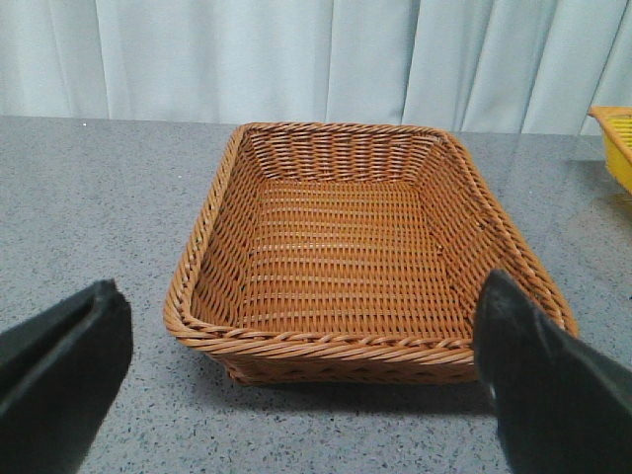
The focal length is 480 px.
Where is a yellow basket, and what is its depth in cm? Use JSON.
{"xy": [615, 118], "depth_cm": 58.3}
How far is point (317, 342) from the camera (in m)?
0.259
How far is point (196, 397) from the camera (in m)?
0.304
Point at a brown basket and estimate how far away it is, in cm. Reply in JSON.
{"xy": [346, 244], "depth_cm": 44.1}
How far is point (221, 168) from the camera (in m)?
0.437
